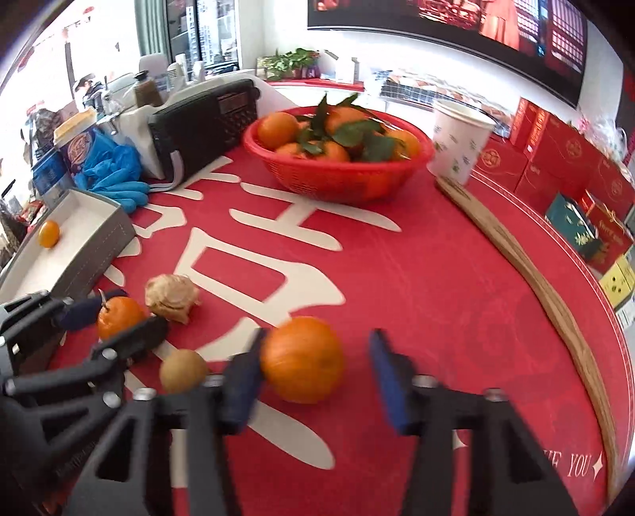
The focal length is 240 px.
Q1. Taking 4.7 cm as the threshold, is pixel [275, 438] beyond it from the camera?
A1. yes

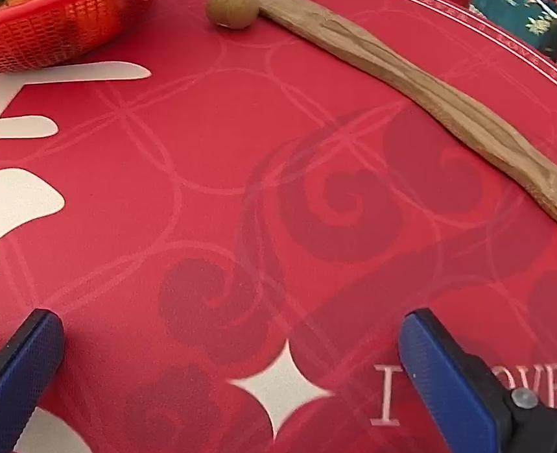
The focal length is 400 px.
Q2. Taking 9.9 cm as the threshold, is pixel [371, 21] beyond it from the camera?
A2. yes

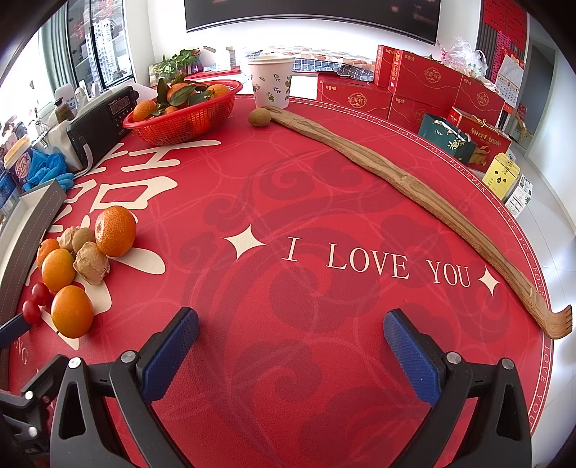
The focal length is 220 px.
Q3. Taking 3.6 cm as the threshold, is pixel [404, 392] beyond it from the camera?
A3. yes

